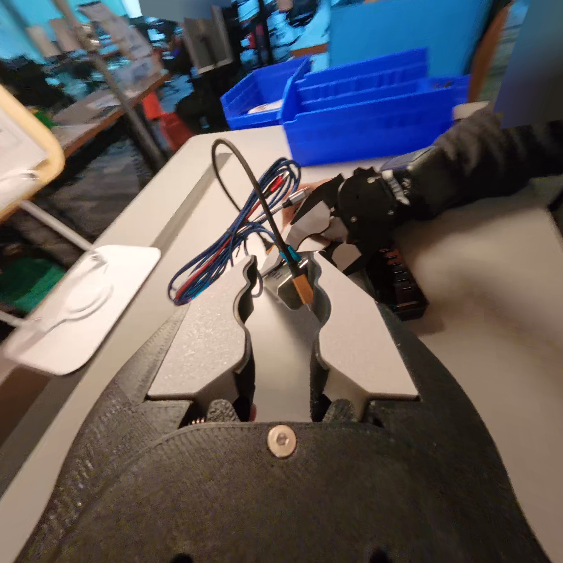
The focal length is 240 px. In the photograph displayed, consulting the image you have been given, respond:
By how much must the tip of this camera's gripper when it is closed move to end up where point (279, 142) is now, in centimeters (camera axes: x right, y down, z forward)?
(-0.4, -33.1, 43.6)

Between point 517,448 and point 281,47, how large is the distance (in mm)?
4945

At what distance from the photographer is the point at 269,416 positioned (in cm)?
24.4

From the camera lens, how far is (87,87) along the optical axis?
12.288ft

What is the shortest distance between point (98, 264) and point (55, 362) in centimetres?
17.9

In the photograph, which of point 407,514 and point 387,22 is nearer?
point 407,514

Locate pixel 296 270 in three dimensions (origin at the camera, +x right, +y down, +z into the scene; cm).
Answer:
(1.1, -0.8, 17.1)

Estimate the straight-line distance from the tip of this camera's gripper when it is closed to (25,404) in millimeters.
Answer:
404

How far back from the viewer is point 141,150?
2121 millimetres

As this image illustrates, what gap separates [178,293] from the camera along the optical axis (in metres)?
0.228

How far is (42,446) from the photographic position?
270 millimetres

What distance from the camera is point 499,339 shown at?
0.798 feet

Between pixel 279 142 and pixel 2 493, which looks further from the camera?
pixel 279 142

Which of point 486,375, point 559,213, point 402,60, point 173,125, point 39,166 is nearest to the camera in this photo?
point 486,375

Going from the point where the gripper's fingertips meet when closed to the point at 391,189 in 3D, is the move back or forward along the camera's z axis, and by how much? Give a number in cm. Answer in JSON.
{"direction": "forward", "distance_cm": 8.9}

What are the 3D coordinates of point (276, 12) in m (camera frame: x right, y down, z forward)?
(-0.078, -4.077, 3.576)

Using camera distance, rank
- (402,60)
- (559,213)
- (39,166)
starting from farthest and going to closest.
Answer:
(402,60)
(39,166)
(559,213)

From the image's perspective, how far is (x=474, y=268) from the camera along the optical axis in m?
0.293

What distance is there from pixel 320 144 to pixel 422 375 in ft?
1.588

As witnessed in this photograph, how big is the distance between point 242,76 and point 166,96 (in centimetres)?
354.2

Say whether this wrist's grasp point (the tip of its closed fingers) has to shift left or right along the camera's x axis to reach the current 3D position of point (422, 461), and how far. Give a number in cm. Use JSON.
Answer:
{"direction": "right", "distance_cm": 2.8}

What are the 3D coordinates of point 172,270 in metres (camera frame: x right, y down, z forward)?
(-0.184, -0.019, 0.400)

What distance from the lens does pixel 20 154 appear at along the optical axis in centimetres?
32.5

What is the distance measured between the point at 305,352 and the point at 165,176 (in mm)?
578

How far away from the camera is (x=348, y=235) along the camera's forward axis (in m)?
0.256

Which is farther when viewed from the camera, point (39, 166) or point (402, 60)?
point (402, 60)

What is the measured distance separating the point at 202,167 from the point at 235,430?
65.7cm
